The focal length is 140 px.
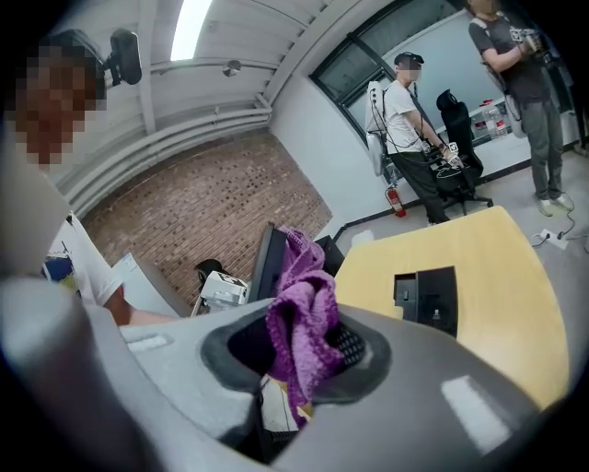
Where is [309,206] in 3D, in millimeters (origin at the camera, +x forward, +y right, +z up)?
(2244, 181, 479)

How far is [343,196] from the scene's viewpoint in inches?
84.84

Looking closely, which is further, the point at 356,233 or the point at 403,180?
the point at 356,233

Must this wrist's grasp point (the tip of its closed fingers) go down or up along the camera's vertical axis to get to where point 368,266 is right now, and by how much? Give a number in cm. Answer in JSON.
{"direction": "down", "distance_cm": 5.8}

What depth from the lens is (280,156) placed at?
212.8 cm

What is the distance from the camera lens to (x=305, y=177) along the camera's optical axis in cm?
232.5

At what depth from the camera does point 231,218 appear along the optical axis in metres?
1.509

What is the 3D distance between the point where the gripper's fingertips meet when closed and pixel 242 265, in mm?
1529

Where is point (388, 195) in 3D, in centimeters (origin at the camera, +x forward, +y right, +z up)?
(155.4, 114.7, 50.0)

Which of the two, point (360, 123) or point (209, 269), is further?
point (360, 123)

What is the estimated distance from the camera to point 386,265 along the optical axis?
0.408 m

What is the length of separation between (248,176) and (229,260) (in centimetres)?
113.0

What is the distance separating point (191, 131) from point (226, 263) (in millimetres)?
1563

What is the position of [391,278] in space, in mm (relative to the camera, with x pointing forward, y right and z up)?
(356, 274, -129)

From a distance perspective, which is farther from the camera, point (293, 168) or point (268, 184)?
point (293, 168)

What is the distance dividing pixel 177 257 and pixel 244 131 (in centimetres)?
206.1

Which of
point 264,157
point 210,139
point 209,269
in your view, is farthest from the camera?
point 264,157

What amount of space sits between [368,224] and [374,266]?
5.899 feet

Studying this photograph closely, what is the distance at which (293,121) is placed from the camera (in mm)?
1829

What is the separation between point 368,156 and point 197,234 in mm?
2271

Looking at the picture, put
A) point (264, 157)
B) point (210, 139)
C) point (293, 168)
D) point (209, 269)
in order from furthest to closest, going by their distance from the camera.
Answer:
point (293, 168)
point (264, 157)
point (210, 139)
point (209, 269)

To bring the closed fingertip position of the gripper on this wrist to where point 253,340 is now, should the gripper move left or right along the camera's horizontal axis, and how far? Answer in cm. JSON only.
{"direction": "left", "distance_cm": 1.9}

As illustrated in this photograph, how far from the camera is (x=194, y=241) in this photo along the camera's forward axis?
1237 millimetres

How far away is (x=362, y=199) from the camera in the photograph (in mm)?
1990

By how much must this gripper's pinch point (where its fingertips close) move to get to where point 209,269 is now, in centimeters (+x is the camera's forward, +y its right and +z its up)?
(77.6, -63.4, -19.4)

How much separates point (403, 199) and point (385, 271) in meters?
1.693

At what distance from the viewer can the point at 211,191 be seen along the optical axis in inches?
56.17
